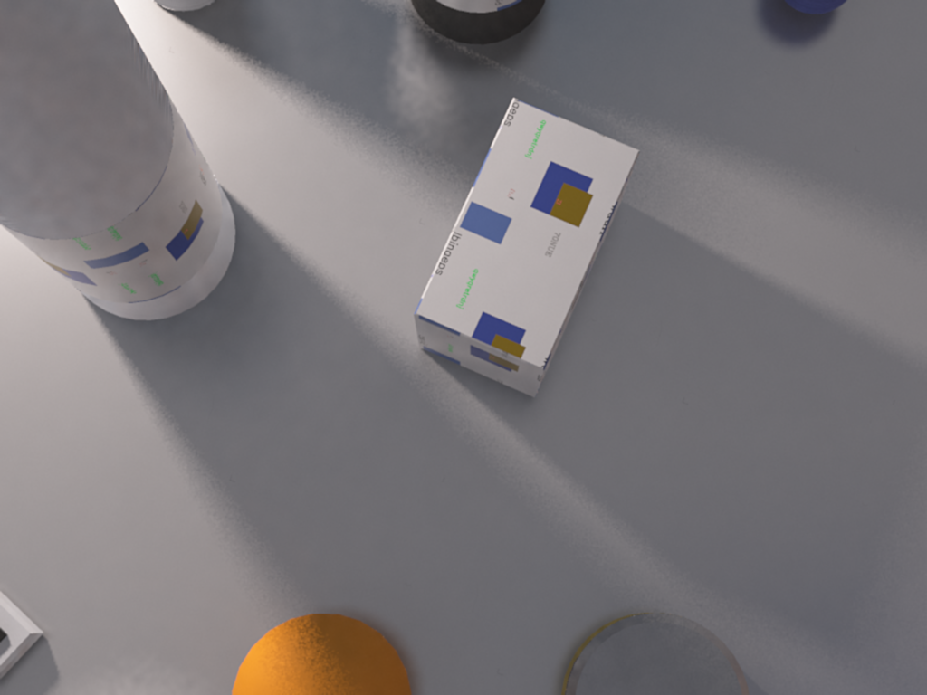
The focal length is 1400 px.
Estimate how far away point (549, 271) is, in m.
0.628
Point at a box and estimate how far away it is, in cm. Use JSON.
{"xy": [523, 247], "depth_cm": 63.0}
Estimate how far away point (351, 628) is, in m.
0.623
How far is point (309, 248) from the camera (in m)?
0.713
